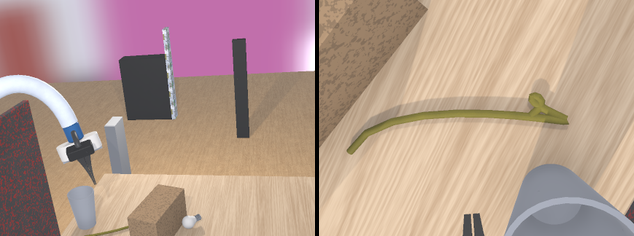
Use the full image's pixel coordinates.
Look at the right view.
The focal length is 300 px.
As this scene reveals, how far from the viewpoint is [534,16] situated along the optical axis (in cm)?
24.0

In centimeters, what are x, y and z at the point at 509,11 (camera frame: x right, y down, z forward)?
(2.7, -8.7, 24.2)

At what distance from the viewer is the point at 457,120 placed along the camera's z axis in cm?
25.8

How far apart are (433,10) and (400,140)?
0.116 metres

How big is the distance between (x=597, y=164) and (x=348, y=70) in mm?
204

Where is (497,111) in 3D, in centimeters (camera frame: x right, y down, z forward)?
(1.7, -0.6, 24.8)

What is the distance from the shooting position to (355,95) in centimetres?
25.9

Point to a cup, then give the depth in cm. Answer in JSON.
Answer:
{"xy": [571, 235], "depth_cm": 23.3}

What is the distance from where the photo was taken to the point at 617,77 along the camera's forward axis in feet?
0.776

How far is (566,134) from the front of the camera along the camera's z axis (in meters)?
0.247

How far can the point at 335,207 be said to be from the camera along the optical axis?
0.931 ft

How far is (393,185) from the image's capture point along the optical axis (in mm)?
273

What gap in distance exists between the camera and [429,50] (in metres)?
0.255
